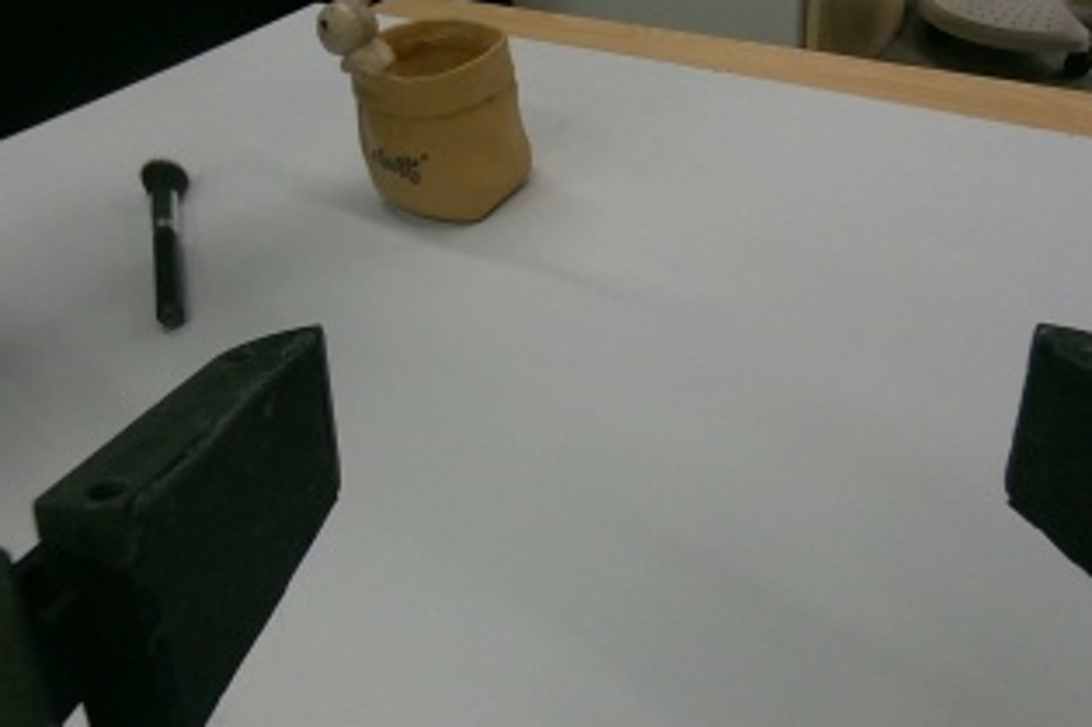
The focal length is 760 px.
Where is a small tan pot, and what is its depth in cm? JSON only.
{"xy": [443, 140], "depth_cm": 34.3}
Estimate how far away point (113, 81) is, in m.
1.01
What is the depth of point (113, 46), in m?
1.00
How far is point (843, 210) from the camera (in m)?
0.35
